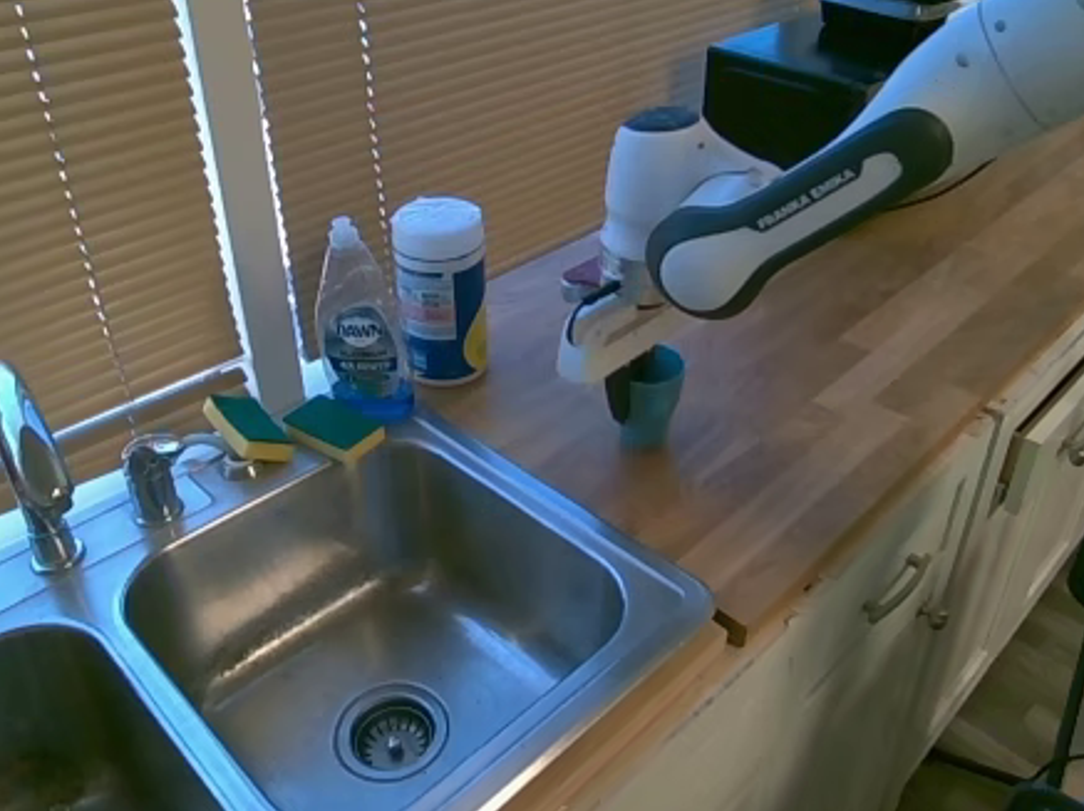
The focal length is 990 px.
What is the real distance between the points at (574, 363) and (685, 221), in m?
0.210
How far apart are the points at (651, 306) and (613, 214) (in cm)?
10.5
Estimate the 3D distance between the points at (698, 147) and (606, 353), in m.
0.218
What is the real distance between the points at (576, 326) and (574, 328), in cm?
0.3
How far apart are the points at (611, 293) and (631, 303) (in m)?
0.027
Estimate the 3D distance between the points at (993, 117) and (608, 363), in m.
0.412
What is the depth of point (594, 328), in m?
0.931
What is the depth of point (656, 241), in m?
0.825
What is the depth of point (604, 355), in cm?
96.1
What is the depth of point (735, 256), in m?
0.785
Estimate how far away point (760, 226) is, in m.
0.770
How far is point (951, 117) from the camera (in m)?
0.706
